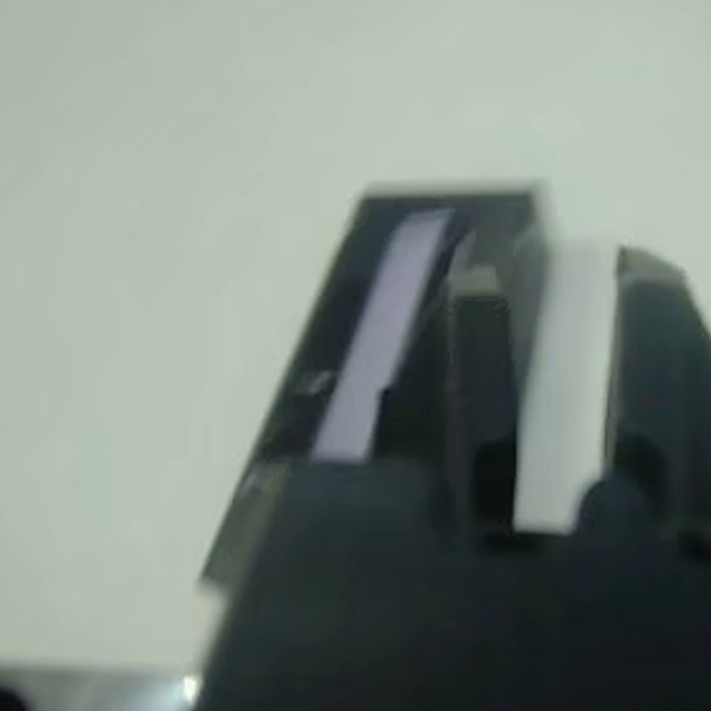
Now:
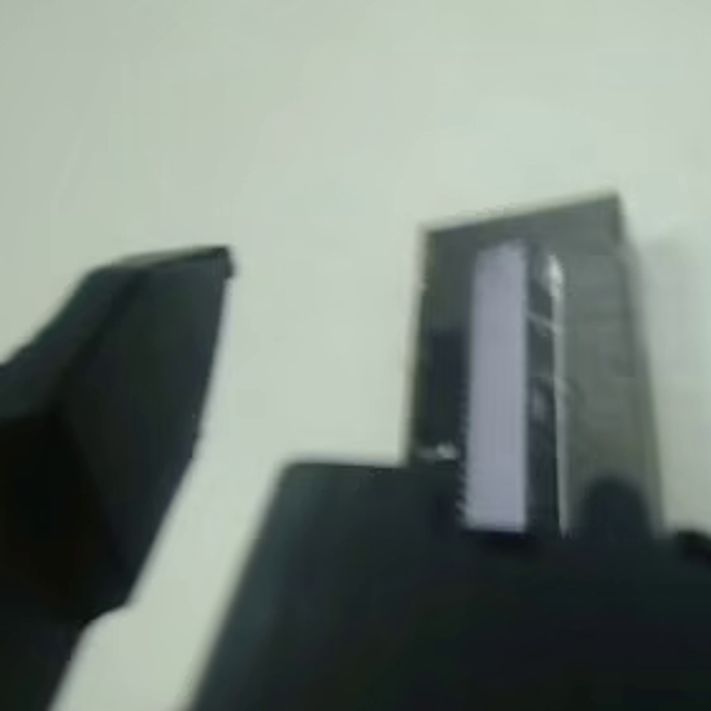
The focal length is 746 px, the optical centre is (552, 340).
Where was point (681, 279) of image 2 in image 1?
[578, 273]
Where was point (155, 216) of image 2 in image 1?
[134, 137]
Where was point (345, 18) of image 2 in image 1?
out of view
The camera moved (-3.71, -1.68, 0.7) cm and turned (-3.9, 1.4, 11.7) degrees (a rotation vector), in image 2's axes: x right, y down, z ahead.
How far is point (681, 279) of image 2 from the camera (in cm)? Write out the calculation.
In image 1: (578, 273)
Lens distortion: small
Without the rotation = (578, 273) rotated by (3.9, -1.4, -11.7) degrees = (541, 220)
Parallax in x = 541 - 681 = -140 px
Pixels from centre = 541 - 552 = -11 px
Depth = (focal length · move right - pixels from centre · move ahead) / parallax = (746 · (-3.71) - (-11) · 0.7) / (-140) = (-2767.66 - (-7.7)) / (-140) = -2759.96 / (-140) = 19.7 cm
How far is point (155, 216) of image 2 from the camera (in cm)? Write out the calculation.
In image 1: (134, 137)
Lens distortion: small
Without the rotation = (134, 137) rotated by (3.9, -1.4, -11.7) degrees = (63, 173)
Parallax in x = 63 - 155 = -92 px
Pixels from centre = 63 - 552 = -489 px
Depth = (focal length · move right - pixels from centre · move ahead) / parallax = (746 · (-3.71) - (-489) · 0.7) / (-92) = (-2767.66 - (-342.3)) / (-92) = -2425.36 / (-92) = 26.4 cm
